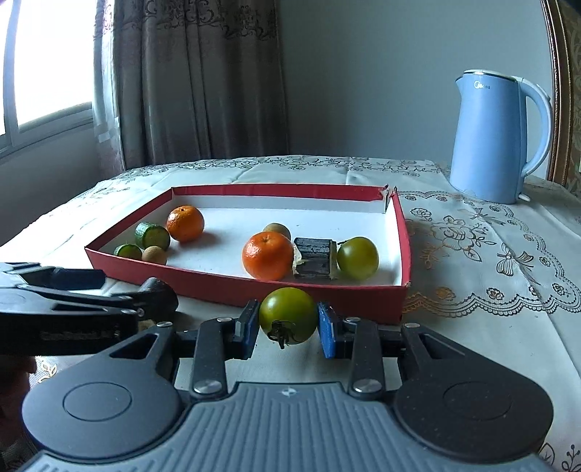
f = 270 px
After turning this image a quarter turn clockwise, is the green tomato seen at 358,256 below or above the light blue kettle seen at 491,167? above
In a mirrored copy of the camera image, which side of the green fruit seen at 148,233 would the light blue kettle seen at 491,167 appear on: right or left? left
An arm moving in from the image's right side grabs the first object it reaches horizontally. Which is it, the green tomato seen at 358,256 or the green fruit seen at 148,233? the green tomato
